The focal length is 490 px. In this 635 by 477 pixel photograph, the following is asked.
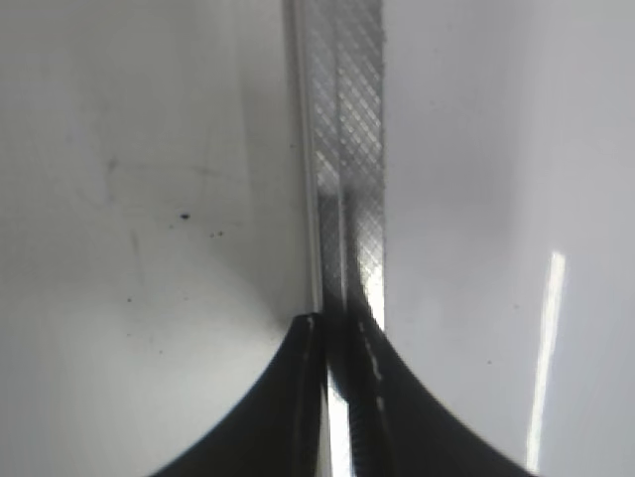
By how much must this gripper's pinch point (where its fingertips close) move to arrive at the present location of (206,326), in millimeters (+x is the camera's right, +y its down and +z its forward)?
(-30, -9, 2)

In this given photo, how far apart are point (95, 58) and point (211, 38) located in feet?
0.08

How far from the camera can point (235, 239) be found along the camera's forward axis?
0.380 ft

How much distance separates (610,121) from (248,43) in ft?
0.29

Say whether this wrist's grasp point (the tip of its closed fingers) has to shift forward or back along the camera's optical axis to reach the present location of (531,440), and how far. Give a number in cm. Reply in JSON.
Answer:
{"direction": "forward", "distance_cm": 2.6}

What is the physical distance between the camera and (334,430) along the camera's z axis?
0.12 meters

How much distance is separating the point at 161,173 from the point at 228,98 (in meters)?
0.02

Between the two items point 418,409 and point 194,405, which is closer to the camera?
point 418,409

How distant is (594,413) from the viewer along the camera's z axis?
14.6cm

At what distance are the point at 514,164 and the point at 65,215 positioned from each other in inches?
4.13

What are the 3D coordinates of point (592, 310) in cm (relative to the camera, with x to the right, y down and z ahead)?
(7.5, 2.4, 13.3)

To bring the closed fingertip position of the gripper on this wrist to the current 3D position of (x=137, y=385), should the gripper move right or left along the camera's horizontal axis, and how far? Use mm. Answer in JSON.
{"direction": "left", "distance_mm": 48}

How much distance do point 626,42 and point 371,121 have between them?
0.07m

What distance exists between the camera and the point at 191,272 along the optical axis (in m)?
0.12

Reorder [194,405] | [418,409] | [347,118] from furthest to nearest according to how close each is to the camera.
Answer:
[194,405]
[347,118]
[418,409]

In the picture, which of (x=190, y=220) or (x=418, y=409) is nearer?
(x=418, y=409)

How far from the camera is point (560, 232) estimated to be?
0.411 ft

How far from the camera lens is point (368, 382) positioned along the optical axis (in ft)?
0.28

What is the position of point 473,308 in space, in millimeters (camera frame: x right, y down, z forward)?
(41, 22, 128)

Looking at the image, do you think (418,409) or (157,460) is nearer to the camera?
(418,409)

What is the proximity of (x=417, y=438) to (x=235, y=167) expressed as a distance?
0.222ft

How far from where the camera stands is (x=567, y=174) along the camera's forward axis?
123 mm

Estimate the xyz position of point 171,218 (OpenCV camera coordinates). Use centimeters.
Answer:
(-3.4, -0.1, 11.2)

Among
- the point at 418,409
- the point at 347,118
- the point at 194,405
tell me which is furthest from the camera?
the point at 194,405

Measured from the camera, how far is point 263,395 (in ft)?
0.27

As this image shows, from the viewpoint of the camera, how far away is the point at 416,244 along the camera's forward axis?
0.12 meters

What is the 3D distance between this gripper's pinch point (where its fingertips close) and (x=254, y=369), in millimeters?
21
